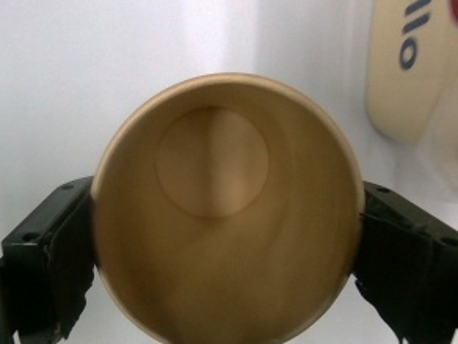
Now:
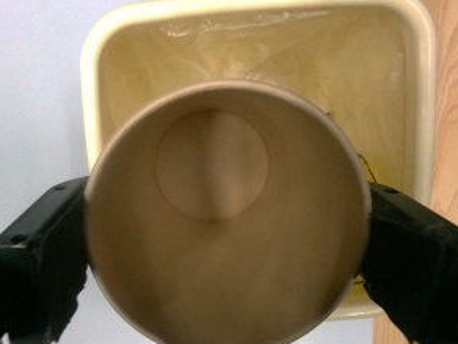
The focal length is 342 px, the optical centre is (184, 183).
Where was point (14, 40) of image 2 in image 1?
out of view
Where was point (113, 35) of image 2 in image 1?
out of view
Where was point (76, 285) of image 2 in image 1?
on the gripper
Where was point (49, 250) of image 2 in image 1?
on the gripper
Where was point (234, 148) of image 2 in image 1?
moved
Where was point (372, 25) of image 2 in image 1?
out of view
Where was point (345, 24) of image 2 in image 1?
out of view
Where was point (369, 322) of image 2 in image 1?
out of view
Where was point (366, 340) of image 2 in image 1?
out of view
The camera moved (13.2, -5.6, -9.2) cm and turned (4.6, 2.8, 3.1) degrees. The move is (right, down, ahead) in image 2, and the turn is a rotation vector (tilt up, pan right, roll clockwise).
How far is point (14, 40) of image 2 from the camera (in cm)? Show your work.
In image 1: out of view, so can't triangulate
Depth ≈ 28.6 cm
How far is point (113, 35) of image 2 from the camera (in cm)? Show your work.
In image 1: out of view, so can't triangulate
Depth ≈ 15.0 cm
